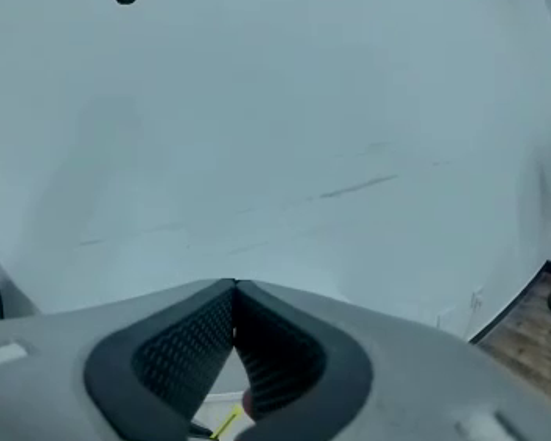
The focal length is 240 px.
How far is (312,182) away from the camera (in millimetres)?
680

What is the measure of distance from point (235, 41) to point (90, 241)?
0.719 metres

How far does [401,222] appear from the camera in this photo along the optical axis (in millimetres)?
787

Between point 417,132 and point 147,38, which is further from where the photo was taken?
point 417,132

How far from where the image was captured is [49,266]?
0.547m

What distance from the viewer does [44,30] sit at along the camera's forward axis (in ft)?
1.211

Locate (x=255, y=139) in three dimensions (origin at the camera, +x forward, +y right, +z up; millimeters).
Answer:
(616, -51, 218)

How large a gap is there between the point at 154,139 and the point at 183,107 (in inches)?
4.77

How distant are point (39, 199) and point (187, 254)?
47.9cm

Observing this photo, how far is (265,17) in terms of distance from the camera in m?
0.541

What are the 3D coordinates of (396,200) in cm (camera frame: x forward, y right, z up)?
(76.6, 40.6, 5.3)

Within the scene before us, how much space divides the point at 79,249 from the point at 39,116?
1.370ft

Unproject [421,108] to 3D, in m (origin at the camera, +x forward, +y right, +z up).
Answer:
(0.726, 0.535, 0.369)

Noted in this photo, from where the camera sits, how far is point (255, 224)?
2.185 feet

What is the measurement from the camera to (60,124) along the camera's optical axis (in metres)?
0.468

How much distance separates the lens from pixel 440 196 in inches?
32.06

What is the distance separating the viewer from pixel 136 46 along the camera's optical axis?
0.472 metres

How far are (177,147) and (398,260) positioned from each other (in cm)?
80.3

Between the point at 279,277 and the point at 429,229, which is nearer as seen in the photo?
the point at 279,277

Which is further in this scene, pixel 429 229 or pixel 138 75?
pixel 429 229

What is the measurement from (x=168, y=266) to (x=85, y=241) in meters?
0.255
